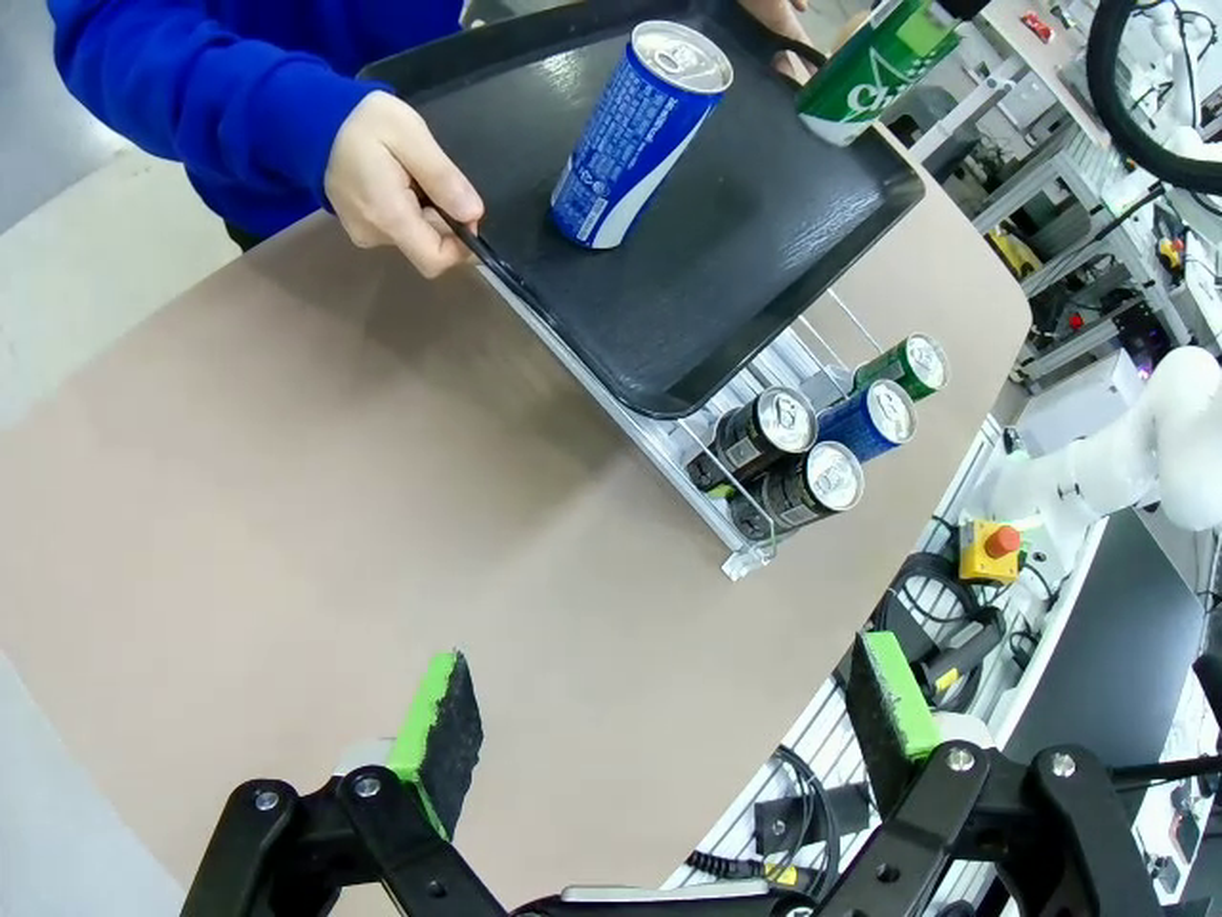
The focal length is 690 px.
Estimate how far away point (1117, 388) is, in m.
1.719
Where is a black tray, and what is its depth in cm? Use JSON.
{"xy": [766, 211], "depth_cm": 46.7}
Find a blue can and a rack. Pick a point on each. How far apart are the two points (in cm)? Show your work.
Blue can: pixel (875, 421), depth ≈ 48.7 cm
Rack: pixel (791, 362), depth ≈ 65.1 cm
Difference in the image plane ≈ 7.1 cm
Depth difference = 65.1 − 48.7 = 16.4 cm
Straight-line distance = √(difference in the image plane² + depth difference²) = √(7.1² + 16.4²) = 17.9 cm
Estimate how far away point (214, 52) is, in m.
0.347
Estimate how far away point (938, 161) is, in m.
2.101
